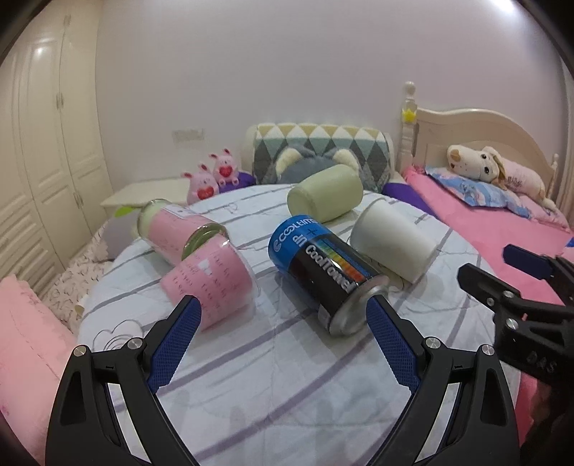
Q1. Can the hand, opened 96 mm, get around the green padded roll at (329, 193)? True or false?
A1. true

